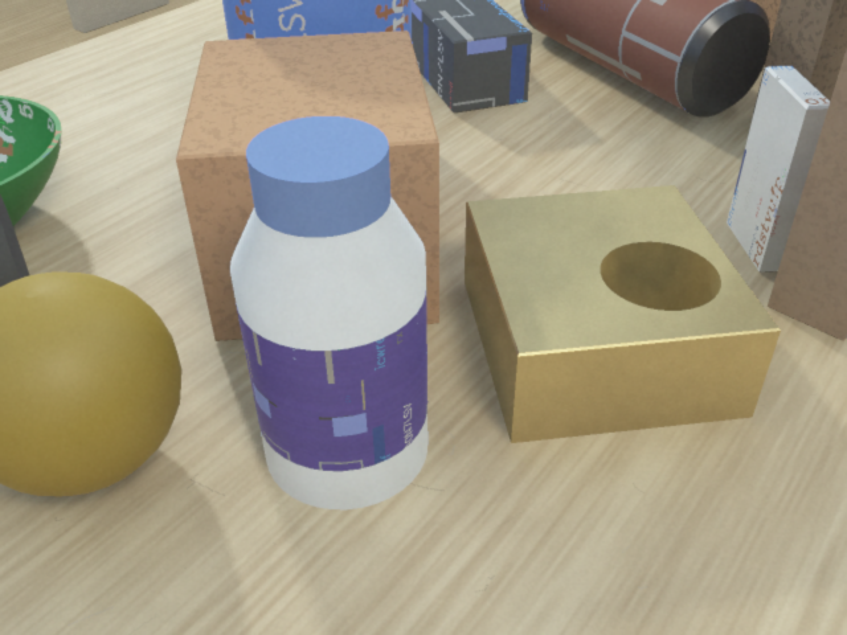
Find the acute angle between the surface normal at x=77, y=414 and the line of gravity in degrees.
64°.
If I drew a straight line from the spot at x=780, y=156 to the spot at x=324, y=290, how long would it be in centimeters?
18 cm.
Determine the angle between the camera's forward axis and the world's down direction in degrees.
51°.
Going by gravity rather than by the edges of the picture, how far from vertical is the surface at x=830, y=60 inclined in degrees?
0°.
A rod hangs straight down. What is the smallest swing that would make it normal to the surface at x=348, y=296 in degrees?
62°.
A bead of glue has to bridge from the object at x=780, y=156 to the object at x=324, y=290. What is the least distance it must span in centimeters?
14 cm.
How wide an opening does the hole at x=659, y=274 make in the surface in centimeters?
3 cm.
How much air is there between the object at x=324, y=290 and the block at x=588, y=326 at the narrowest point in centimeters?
2 cm.
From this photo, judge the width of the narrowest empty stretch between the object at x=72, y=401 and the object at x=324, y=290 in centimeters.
2 cm.
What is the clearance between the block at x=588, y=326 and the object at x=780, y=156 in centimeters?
3 cm.
